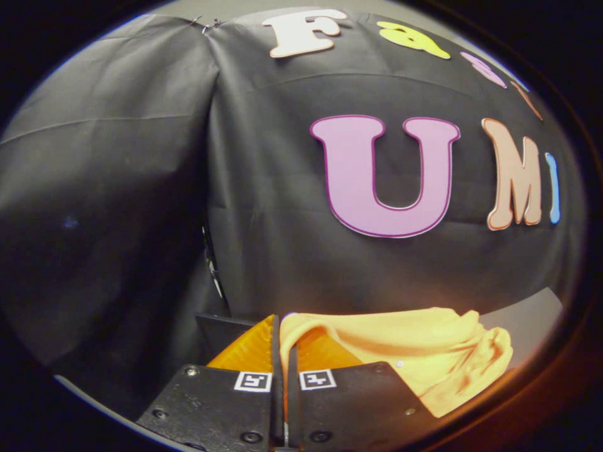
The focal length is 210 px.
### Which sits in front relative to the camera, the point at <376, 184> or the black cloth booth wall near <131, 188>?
the black cloth booth wall near <131, 188>

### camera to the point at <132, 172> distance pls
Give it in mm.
224 mm

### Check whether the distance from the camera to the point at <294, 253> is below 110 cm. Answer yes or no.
yes

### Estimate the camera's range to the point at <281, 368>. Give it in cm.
7.1 cm

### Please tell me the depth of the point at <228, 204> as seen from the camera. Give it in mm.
401 mm

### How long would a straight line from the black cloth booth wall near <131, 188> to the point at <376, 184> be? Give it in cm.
44.1 cm

